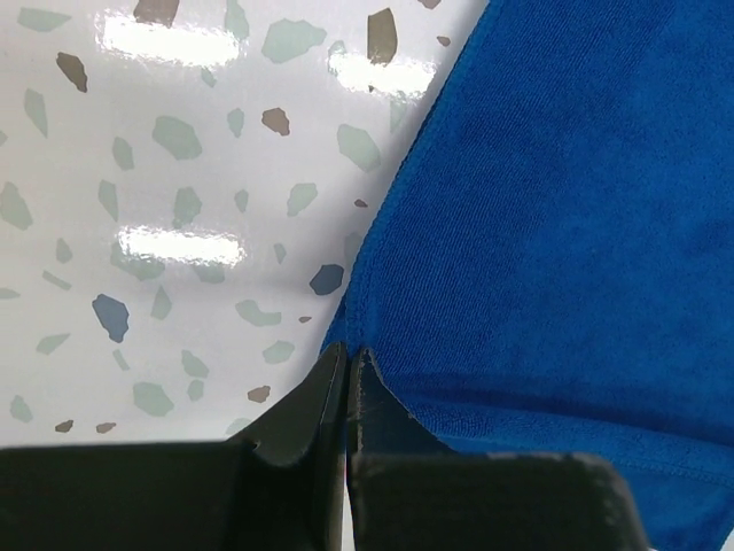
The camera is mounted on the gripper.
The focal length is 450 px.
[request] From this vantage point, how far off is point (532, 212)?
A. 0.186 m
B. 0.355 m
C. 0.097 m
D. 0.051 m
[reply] A.
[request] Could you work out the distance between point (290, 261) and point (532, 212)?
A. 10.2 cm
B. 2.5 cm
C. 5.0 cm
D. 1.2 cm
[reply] A.
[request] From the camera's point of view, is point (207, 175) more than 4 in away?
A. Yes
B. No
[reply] A.
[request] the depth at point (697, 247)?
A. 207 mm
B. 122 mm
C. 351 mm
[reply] A.
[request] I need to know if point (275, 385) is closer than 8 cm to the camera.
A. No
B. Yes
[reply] A.
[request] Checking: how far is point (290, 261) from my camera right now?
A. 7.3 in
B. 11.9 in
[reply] A.
